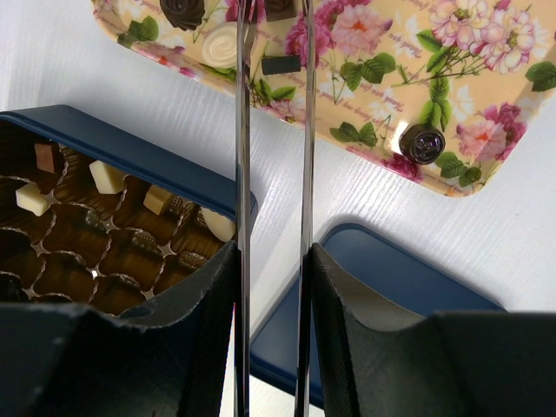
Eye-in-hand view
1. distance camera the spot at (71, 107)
253 mm
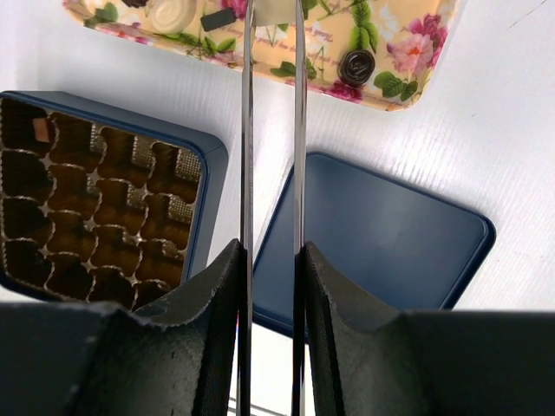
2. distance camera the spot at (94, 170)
276 mm
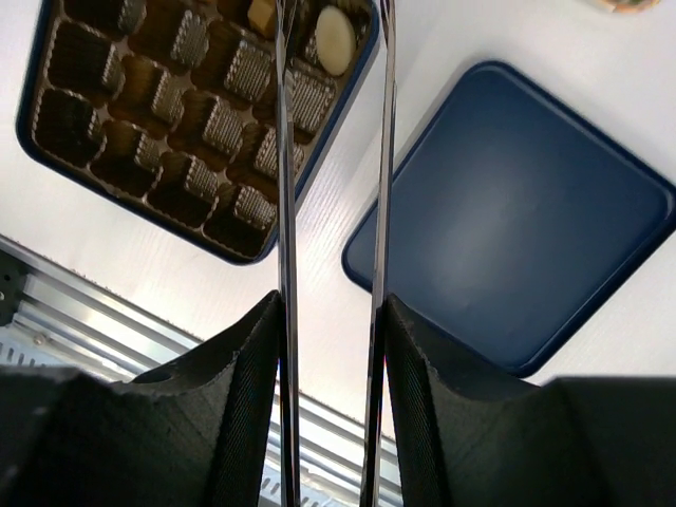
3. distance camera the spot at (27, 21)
296 mm
